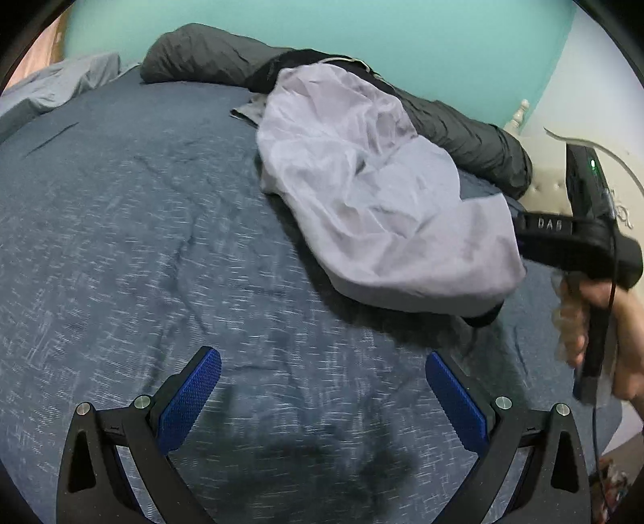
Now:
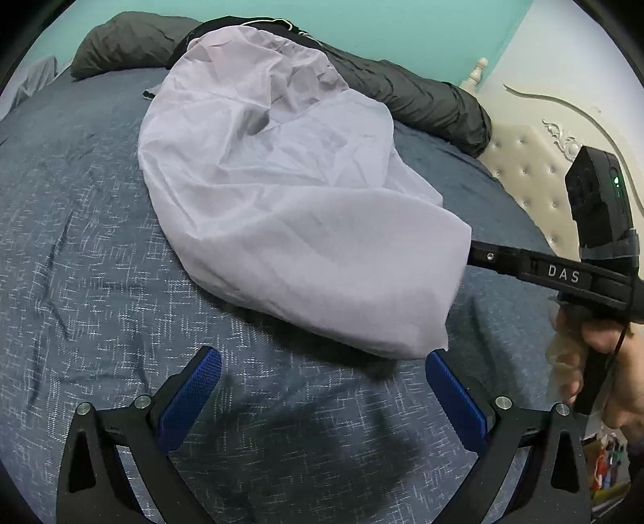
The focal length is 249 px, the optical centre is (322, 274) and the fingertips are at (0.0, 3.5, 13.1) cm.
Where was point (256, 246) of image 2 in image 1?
[404, 273]
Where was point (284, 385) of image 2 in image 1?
[399, 378]
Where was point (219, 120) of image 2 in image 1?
[340, 160]
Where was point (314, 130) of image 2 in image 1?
[405, 176]
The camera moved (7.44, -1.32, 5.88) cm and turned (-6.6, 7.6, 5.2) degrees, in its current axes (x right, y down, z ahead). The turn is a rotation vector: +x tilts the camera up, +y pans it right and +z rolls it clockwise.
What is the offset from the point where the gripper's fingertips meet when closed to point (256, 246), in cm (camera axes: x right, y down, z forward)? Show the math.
In image 1: (404, 273)
Lens distortion: small
Corrected for the turn = (404, 273) rotated by (6.6, -7.6, -5.2) degrees = (368, 239)
Shift in x = 368 - 256 = 112 px
Pixels from centre = 368 - 322 = 46 px
Depth = (focal length · move right - pixels from centre · move ahead) / shift = (249 · 7.44 - 46 · 5.88) / 112 = (1852.56 - 270.48) / 112 = 1582.08 / 112 = 14.1 cm
Right of the camera = (x - centre x) · depth / focal length = (256 - 322) · 14.1 / 249 = -3.7 cm
Down from the camera = (y - centre y) · depth / focal length = (246 - 274) · 14.1 / 249 = -1.6 cm
From the fingertips = (right, down, depth) - fingertips = (-3.7, -1.6, 14.1) - (0.0, 3.5, 13.1) = (-3.7, -5.1, 1.0) cm
If I closed now, would that point be between the fingertips? no
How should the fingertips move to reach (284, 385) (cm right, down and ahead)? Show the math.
In image 1: (399, 378)
Lens distortion: too large to triangulate
Estimated depth ≈ 15.7 cm
Right of the camera ≈ -2.6 cm
Down from the camera ≈ 7.6 cm
From the fingertips = (right, down, depth) - fingertips = (-2.6, 7.6, 15.7) - (0.0, 3.5, 13.1) = (-2.6, 4.1, 2.6) cm
If I closed now, would that point be between the fingertips? no
